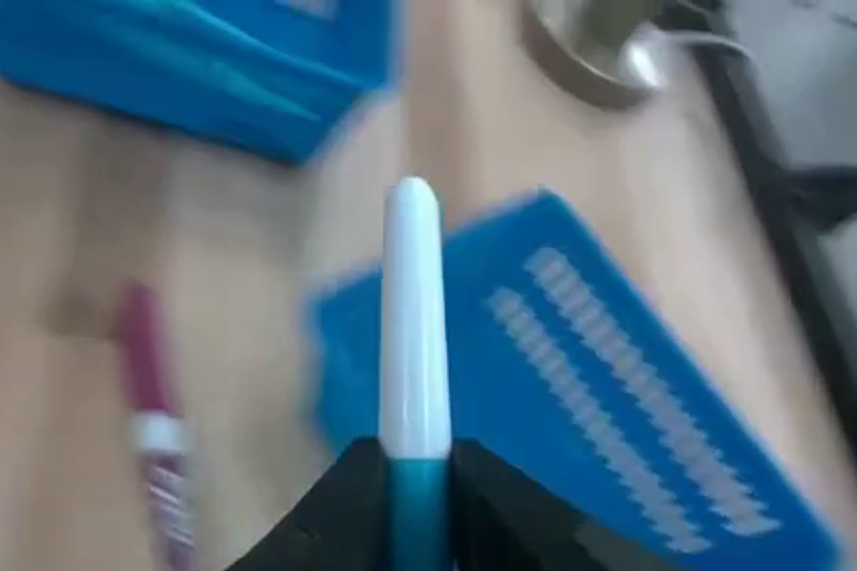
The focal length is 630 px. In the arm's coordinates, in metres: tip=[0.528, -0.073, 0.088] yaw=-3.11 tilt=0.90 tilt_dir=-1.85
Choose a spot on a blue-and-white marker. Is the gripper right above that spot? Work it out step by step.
Blue-and-white marker: pixel (409, 349)
Going straight down, the gripper lands at: (415, 458)
Gap right in the image ≈ -0.001 m
Gap up in the image ≈ 0.020 m
Image right, in the arm's axes = (cos(yaw), sin(yaw)) = (cos(-3.11), sin(-3.11)) = (-1.000, -0.032)
Image up, in the arm's axes = (-sin(yaw), cos(yaw)) = (0.032, -1.000)
Move = gap right · image right + gap up · image up = -0.001 · (-1.000, -0.032) + 0.020 · (0.032, -1.000) = (0.002, -0.020) m
New position = tip + move = (0.528, -0.073) + (0.002, -0.020) = (0.530, -0.093) m
Length of the move = √(0.002² + (-0.020)²) = 0.02010 m
Lined up (within 0.02 m)? 0.02010 ≥ 0.02, so no
